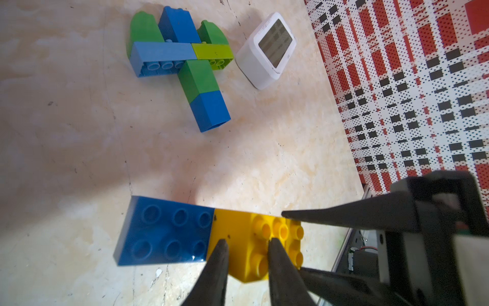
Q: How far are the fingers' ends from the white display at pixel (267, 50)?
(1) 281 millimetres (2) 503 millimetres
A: (1) 281 millimetres
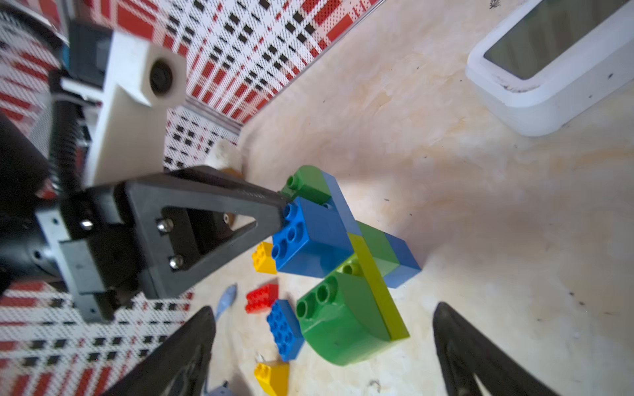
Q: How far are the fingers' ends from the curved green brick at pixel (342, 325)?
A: 15 millimetres.
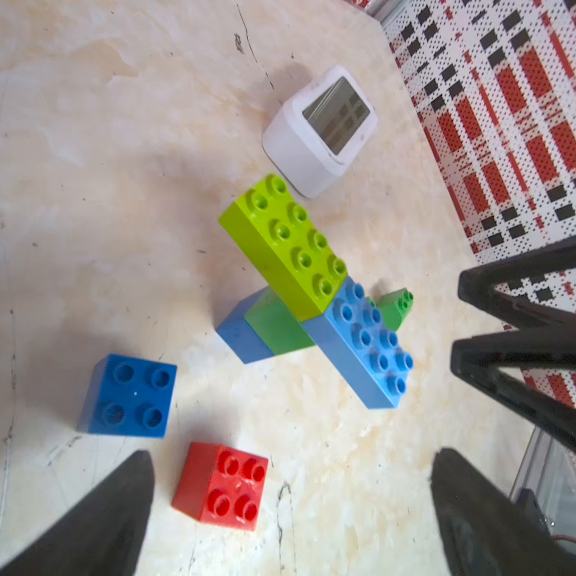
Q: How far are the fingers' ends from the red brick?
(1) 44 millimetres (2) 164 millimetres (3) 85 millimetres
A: (3) 85 millimetres
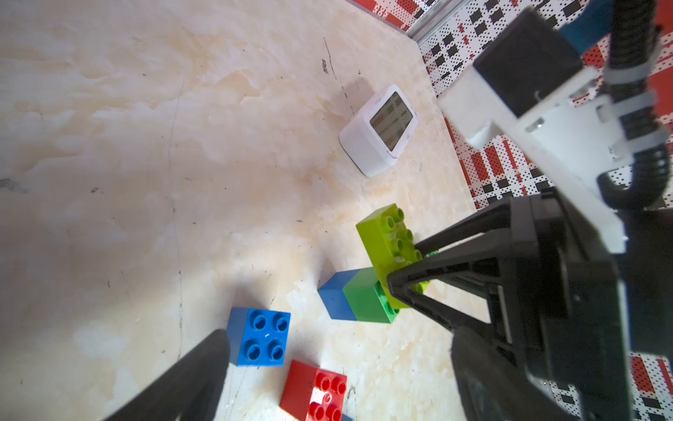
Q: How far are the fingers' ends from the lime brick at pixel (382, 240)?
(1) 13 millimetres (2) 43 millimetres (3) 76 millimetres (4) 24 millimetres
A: (3) 76 millimetres
